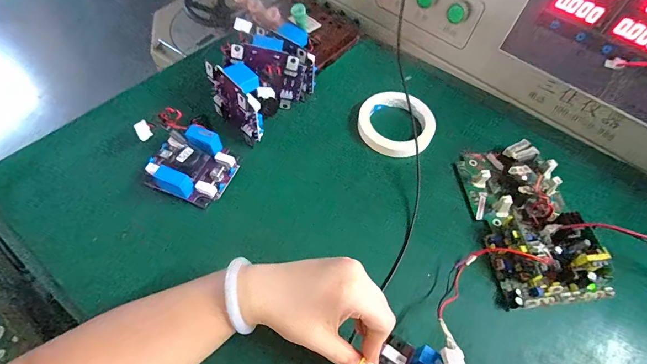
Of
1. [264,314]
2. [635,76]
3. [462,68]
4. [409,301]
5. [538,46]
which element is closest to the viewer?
[264,314]

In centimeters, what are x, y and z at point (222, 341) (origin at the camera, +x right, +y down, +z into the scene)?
(-8.8, 13.8, 31.0)

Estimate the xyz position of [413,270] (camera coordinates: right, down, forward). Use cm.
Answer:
(9.9, 9.7, 39.2)

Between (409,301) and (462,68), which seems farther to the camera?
(462,68)

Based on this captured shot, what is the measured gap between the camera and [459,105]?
0.55m

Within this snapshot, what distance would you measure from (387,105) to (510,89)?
176 mm

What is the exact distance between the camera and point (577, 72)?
44.5cm

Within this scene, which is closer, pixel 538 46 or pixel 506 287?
pixel 506 287

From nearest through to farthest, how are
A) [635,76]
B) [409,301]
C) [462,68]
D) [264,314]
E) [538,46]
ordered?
[264,314]
[409,301]
[635,76]
[538,46]
[462,68]

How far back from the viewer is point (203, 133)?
0.43 metres

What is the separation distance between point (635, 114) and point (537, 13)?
169mm

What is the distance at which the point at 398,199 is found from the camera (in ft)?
1.46

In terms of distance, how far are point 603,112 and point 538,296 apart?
0.834ft

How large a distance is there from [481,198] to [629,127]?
203 millimetres

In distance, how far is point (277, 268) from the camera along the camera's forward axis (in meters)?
0.30

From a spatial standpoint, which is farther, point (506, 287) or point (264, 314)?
point (506, 287)

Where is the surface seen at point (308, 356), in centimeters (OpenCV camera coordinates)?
(-1.4, 16.7, 34.2)

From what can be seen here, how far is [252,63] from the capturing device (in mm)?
458

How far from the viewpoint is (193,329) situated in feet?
0.94

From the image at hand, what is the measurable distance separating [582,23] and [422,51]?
8.07 inches

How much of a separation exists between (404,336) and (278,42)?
37.7 centimetres

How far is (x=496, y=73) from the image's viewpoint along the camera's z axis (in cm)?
50.6

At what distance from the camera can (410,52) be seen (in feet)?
1.86
